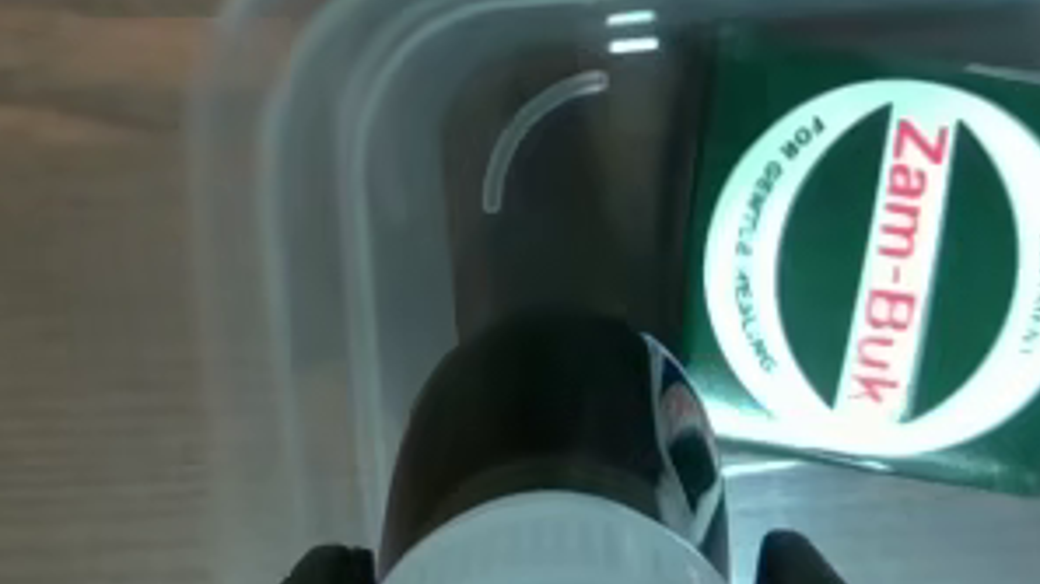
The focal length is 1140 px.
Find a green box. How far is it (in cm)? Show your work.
Pixel: (908, 183)
Edge pixels: (868, 464), (929, 66)
Apparent size = √((929 − 868)² + (464 − 66)²) = 403 px
Real size ≈ 5.9 cm
Distance from the camera = focal length × real size / apparent size = 1140 × 5.9 / 403 = 16.7 cm
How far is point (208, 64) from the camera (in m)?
0.198
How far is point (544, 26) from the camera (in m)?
0.189
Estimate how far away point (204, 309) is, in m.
0.203
